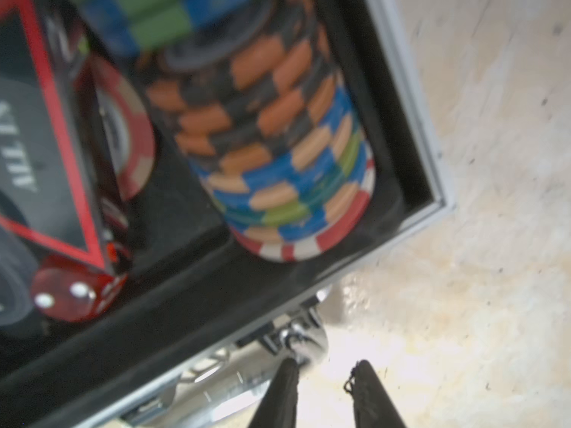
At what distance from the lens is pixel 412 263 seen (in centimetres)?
9.4

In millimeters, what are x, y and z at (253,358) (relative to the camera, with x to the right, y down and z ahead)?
(-12, 54, 103)

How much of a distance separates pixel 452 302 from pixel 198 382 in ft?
0.356

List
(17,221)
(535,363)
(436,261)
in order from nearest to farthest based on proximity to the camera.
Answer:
(17,221) → (436,261) → (535,363)

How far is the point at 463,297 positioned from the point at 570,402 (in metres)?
0.111

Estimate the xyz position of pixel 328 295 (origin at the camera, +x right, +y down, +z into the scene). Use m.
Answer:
(0.017, 0.030, 0.097)

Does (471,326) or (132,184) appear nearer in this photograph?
(132,184)

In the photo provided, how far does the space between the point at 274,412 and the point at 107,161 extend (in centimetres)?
7.5

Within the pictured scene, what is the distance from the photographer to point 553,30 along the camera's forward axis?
72mm

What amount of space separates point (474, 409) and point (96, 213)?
183mm

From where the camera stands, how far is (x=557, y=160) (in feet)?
0.276

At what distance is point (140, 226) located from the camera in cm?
8.4

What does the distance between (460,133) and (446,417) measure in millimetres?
135

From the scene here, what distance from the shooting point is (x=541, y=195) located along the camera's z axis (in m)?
0.088

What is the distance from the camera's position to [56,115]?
0.060 metres

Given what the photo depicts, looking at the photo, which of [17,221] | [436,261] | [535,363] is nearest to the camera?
[17,221]

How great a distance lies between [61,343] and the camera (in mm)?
86

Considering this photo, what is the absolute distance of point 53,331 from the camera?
8.9 cm

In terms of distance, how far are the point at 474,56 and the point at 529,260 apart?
0.082 meters

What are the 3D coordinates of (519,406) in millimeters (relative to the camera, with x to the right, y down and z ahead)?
(128, 99, 124)

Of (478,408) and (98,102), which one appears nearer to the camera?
(98,102)

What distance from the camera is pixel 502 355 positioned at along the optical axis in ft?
0.367

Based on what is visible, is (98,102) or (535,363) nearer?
(98,102)
